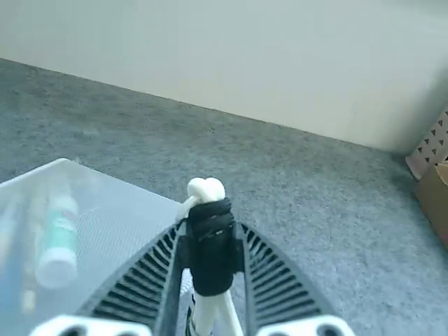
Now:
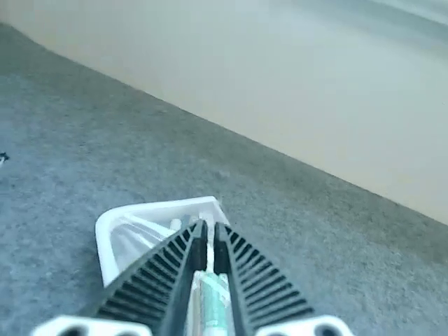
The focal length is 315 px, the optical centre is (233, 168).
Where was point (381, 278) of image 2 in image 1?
[269, 200]
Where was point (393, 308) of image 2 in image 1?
[282, 225]
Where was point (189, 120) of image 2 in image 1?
[35, 76]
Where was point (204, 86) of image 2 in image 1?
[43, 31]
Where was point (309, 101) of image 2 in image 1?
[171, 33]
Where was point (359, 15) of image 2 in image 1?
out of view
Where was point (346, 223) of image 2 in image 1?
[233, 156]
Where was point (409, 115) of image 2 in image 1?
[273, 34]
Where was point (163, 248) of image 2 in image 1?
on the gripper
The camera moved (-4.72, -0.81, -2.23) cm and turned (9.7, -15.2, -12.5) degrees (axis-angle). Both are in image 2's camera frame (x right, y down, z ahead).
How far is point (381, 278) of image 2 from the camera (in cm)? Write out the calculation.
Match in image 1: (269, 200)
Lens distortion: small
Corrected for the turn = (269, 200) rotated by (-9.7, 15.2, 12.5) degrees = (346, 277)
Parallax in x = 346 - 381 = -35 px
Pixels from centre = 346 - 233 = 113 px
Depth = (focal length * move right - pixels from centre * move ahead) / parallax = (315 * (-4.72) - 113 * (-2.23)) / (-35) = (-1486.8 - (-251.99)) / (-35) = -1234.81 / (-35) = 35.3 cm
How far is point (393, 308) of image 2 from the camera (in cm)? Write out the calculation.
Match in image 1: (282, 225)
Lens distortion: small
Corrected for the turn = (282, 225) rotated by (-9.7, 15.2, 12.5) degrees = (356, 310)
Parallax in x = 356 - 393 = -37 px
Pixels from centre = 356 - 233 = 123 px
Depth = (focal length * move right - pixels from centre * move ahead) / parallax = (315 * (-4.72) - 123 * (-2.23)) / (-37) = (-1486.8 - (-274.29)) / (-37) = -1212.51 / (-37) = 32.8 cm
